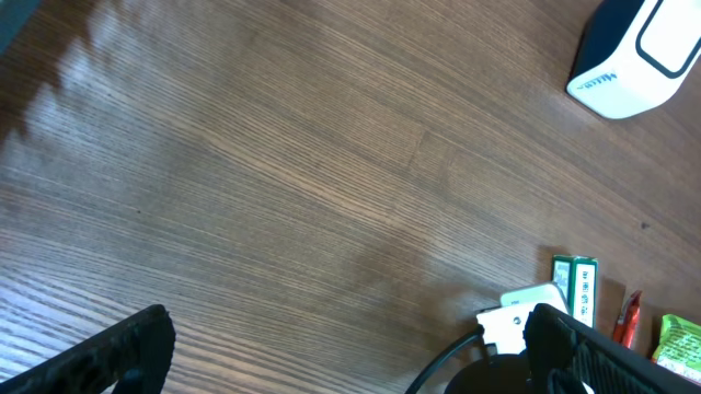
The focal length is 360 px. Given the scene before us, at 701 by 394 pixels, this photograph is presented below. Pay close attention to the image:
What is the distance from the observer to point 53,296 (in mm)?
228

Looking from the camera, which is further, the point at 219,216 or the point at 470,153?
the point at 470,153

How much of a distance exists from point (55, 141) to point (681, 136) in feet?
2.148

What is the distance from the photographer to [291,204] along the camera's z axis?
0.281 m

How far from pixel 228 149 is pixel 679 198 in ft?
1.763

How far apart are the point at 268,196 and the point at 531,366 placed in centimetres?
21.9

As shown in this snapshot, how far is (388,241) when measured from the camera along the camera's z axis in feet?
1.010

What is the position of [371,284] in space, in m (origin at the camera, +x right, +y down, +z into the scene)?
(0.017, 0.073, 0.302)

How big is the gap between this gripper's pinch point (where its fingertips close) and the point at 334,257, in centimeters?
19.7

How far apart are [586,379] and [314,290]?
9.05 inches

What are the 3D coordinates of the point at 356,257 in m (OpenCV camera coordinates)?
(0.004, 0.050, 0.298)

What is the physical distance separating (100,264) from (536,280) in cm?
38.1

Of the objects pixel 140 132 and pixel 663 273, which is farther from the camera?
pixel 663 273

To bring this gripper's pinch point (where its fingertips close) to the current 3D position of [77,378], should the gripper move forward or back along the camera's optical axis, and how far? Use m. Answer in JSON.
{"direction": "back", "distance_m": 0.032}

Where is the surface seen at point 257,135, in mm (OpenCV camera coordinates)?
(-73, -49, 275)

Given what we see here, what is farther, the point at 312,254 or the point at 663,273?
the point at 663,273

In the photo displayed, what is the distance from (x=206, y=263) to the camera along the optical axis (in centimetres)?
25.9

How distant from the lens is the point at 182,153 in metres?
0.256

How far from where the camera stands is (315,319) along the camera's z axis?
285mm

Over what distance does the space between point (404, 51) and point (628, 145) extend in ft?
0.991

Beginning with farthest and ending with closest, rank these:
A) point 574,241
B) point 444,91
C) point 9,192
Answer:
point 574,241
point 444,91
point 9,192

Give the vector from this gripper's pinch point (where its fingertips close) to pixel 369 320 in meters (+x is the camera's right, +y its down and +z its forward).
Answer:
(0.016, 0.069, 0.205)

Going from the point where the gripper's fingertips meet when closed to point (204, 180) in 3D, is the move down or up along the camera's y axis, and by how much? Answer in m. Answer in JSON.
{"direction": "up", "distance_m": 0.047}

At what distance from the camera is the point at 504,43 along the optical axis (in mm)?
359

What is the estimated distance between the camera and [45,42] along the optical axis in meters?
0.231

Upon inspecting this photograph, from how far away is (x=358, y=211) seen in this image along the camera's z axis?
300 mm

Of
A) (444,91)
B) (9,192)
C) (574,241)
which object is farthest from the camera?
(574,241)
